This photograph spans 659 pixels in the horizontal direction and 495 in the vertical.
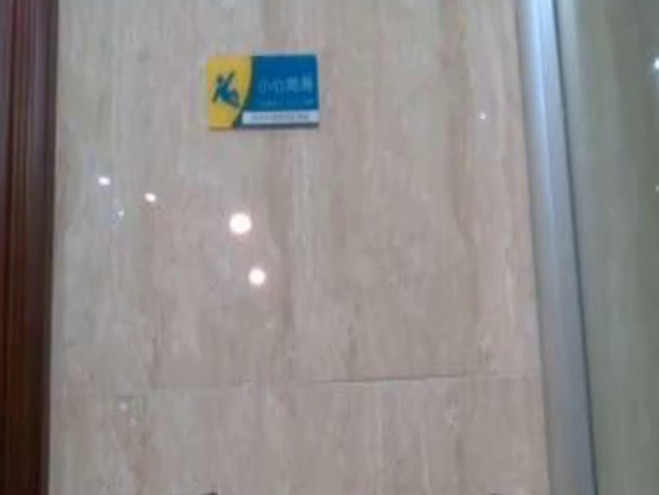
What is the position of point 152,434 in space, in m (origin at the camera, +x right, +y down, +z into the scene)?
(-0.172, 0.136, 0.538)

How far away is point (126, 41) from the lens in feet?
2.035

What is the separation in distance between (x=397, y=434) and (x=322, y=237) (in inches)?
6.61

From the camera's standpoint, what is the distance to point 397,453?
54.4 cm

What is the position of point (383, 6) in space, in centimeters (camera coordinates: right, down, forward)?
(5.9, -19.7, 64.4)

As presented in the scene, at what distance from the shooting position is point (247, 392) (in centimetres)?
55.0

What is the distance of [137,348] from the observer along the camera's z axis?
554 mm

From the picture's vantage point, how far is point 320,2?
64.0 cm

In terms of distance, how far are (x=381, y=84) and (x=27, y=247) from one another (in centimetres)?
38.2

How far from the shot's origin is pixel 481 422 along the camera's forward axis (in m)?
0.555

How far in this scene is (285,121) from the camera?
2.001 ft

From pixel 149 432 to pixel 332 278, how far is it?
0.701 feet

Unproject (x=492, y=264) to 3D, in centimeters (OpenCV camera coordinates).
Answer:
(16.8, 1.4, 58.9)

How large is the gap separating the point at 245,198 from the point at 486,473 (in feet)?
1.047

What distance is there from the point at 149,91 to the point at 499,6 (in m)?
0.388

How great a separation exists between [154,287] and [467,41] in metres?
0.390

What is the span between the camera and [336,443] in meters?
0.544

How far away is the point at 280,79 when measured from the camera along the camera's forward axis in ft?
2.031
